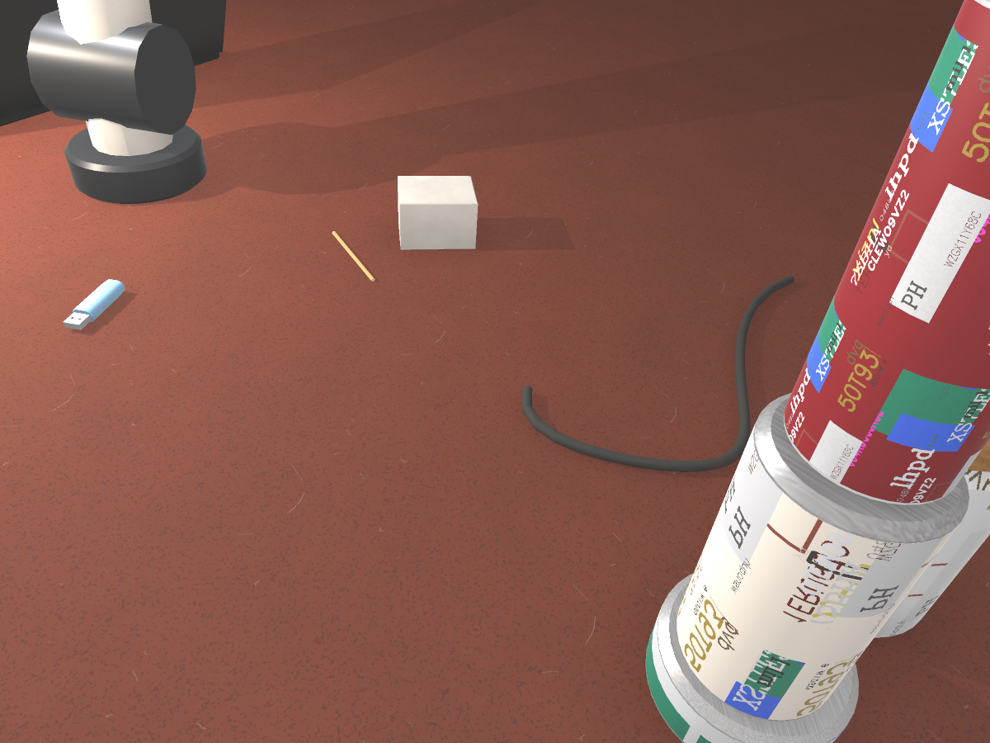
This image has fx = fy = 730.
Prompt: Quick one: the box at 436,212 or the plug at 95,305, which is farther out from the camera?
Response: The box

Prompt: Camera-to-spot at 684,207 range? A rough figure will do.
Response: 700mm

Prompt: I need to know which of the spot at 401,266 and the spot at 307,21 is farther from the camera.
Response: The spot at 307,21

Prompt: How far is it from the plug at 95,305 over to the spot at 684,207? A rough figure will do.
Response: 509mm

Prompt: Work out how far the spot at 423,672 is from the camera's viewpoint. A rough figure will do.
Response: 331mm

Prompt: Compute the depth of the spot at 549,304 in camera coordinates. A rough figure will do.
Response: 561mm

